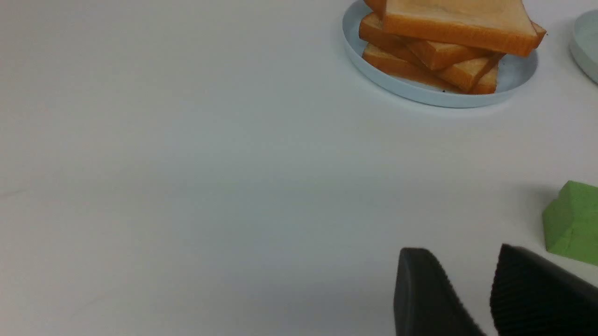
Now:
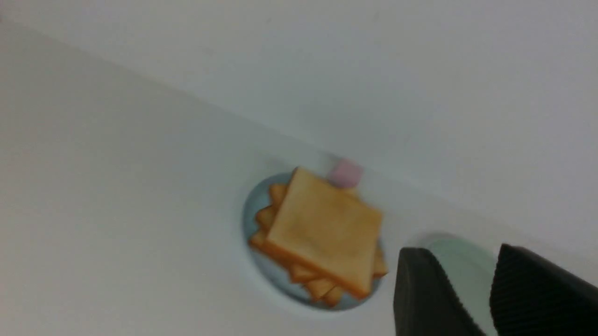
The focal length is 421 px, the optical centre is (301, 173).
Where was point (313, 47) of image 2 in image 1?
out of view
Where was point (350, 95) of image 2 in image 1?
out of view
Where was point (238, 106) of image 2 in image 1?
out of view
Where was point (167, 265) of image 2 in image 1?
[282, 79]
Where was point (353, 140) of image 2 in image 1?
out of view
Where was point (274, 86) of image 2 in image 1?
out of view
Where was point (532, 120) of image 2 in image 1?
out of view
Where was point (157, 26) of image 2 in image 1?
out of view
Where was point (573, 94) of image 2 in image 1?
out of view
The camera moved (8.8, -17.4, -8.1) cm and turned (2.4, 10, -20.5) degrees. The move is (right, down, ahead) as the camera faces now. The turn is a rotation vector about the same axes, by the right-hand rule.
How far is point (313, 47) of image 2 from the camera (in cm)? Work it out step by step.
Same point in image 1: out of view, so can't triangulate
Depth by eye: about 51.3 cm
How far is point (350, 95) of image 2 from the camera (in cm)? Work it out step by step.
Same point in image 1: out of view, so can't triangulate
Depth by eye: about 56.0 cm
